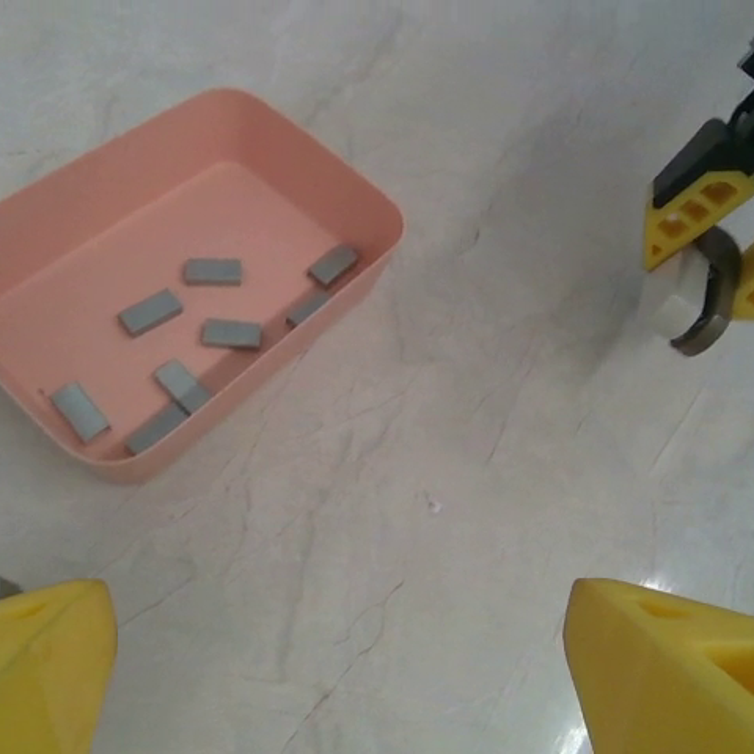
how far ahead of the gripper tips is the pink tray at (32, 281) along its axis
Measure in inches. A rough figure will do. Around 8 inches
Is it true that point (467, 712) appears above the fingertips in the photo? No
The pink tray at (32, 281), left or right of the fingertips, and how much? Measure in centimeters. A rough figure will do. Left: 14 centimeters
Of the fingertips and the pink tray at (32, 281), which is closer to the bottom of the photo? The fingertips
